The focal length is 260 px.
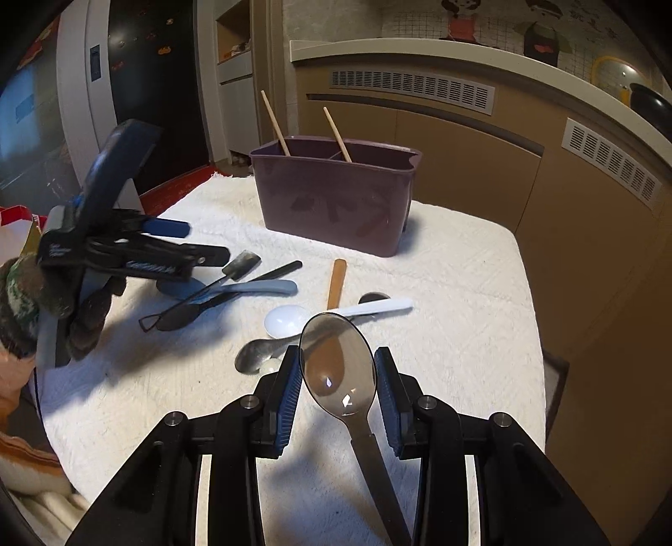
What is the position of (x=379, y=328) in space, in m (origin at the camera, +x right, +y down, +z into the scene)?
(0.037, 0.038, 0.224)

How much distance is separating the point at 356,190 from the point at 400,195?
0.044 m

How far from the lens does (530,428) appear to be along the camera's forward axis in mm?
144

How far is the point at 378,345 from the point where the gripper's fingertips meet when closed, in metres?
0.090

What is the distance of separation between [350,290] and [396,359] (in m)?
0.085

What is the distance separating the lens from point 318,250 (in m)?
0.299

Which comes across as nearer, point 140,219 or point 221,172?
point 140,219

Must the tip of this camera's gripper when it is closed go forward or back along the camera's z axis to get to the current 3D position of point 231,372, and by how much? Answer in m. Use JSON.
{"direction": "forward", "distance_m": 0.062}

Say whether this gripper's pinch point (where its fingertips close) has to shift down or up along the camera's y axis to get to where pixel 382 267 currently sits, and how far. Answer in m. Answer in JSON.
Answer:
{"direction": "up", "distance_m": 0.056}

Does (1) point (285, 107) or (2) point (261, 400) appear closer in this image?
(2) point (261, 400)

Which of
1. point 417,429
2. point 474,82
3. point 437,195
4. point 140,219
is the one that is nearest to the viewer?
point 417,429

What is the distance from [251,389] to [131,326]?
168 mm

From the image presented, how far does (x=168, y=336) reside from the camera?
0.695ft

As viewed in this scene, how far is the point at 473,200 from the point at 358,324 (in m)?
0.616

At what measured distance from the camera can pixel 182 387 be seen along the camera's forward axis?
178 millimetres

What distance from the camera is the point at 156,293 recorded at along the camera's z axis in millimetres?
251

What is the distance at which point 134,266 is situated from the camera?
0.136 meters

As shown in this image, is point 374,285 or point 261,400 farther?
point 374,285

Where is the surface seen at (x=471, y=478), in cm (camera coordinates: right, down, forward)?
(9.4, 13.6, 12.5)

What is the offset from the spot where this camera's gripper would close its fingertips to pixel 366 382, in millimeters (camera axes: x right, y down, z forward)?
(12, 9, -14)

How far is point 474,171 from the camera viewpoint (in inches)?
23.01

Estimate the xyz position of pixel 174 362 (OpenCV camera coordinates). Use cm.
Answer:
(-14.6, 7.0, 19.3)

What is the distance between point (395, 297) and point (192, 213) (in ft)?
1.163

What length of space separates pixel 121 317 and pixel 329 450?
0.269 metres

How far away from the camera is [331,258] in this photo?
28.9 cm

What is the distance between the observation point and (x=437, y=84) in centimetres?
50.5

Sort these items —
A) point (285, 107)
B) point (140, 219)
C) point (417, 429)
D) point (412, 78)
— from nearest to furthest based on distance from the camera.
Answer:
point (417, 429)
point (140, 219)
point (412, 78)
point (285, 107)
